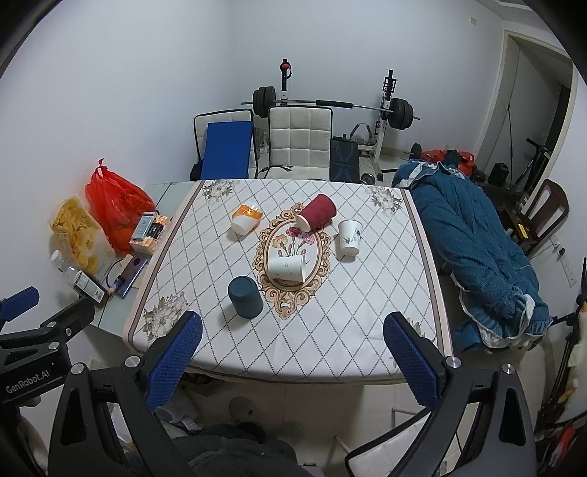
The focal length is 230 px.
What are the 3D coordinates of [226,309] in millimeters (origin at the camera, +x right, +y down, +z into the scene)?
(-163, 151, 538)

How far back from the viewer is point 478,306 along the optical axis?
872 mm

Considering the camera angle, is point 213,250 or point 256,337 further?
point 213,250

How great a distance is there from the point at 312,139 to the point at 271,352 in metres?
1.252

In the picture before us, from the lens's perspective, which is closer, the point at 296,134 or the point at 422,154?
the point at 296,134

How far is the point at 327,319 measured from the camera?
0.520m

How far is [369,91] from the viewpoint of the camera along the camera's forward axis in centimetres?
177.6

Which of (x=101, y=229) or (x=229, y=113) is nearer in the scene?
(x=101, y=229)

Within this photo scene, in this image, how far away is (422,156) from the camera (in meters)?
2.025

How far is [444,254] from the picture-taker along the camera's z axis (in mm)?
1153

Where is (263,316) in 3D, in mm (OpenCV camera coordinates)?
(-67, 161, 528)

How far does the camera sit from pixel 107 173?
1.772 ft

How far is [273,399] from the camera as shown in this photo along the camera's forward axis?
0.941 metres

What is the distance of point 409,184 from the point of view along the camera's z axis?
1.585 meters

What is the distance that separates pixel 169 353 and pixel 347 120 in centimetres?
254.7

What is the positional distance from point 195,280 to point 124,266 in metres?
0.297

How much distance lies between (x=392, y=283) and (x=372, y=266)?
0.077 metres

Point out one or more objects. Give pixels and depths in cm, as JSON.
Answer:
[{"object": "blue blanket", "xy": [473, 242], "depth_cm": 105.5}, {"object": "orange-and-white cup", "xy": [247, 219], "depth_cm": 64.7}, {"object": "red cup", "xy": [316, 217], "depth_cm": 65.1}, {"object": "white cup", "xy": [349, 237], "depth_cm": 60.1}, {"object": "dark teal cup", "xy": [245, 297], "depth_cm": 45.2}]
